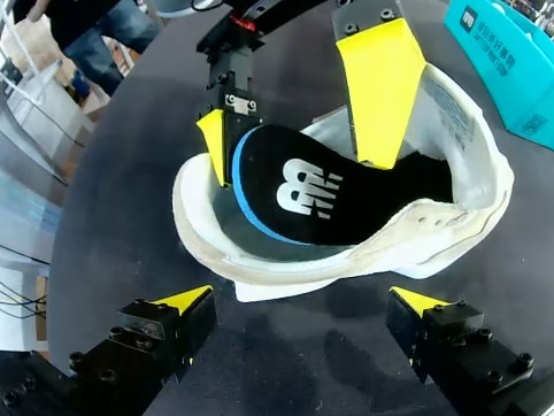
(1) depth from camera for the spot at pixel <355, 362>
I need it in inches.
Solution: Around 6.4 inches.
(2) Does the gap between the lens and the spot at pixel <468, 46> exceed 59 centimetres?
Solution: nope
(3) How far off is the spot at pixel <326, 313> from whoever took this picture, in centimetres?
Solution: Looks like 18.1 centimetres.
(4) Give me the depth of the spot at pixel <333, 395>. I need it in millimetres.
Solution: I'd estimate 154 millimetres.
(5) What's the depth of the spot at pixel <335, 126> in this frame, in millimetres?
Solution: Close to 130 millimetres.
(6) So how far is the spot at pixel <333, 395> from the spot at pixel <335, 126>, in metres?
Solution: Close to 0.207 metres.
